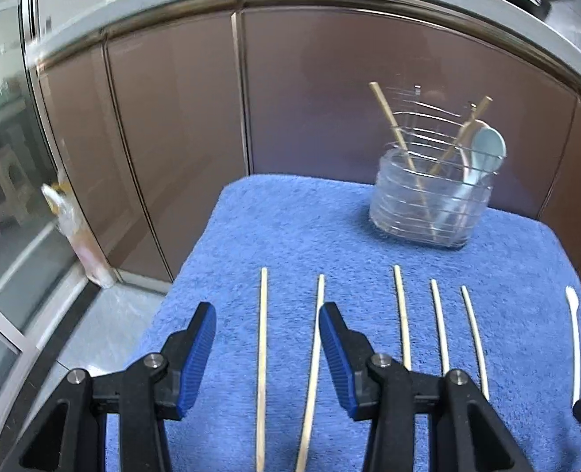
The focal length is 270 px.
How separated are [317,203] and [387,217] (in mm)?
106

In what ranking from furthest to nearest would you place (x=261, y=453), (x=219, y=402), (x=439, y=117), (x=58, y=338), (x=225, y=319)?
1. (x=58, y=338)
2. (x=439, y=117)
3. (x=225, y=319)
4. (x=219, y=402)
5. (x=261, y=453)

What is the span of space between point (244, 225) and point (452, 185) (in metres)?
0.252

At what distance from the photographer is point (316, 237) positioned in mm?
322

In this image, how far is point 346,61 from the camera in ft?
0.999

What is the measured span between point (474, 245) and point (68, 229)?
0.972 metres

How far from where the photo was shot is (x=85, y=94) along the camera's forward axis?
0.376 meters

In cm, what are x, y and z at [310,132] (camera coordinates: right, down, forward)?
(3.2, -15.4, 38.6)

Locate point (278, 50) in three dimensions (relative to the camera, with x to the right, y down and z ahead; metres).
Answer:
(-0.011, -0.253, 0.309)

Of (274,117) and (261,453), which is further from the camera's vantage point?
(274,117)

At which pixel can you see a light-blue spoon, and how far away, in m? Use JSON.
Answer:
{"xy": [486, 151], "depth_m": 0.239}

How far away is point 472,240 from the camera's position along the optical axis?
12.52 inches

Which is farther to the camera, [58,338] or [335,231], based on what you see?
[58,338]

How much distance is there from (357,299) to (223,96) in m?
0.338

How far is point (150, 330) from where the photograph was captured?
0.220 m

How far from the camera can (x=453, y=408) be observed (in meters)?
0.053

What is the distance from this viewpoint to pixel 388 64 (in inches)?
11.58

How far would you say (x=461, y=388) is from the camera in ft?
0.197
